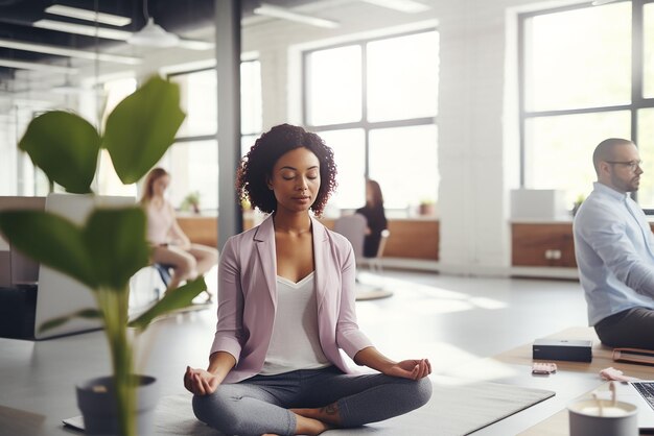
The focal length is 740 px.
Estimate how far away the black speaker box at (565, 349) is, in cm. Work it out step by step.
Edge pixels: (532, 349), (592, 351)
Actual size ≈ 29.7 cm
Apparent size = √((592 - 532)² + (351 - 349)²) = 60 px
Depth = focal length · actual size / apparent size = 740 · 29.7 / 60 = 366.3 cm
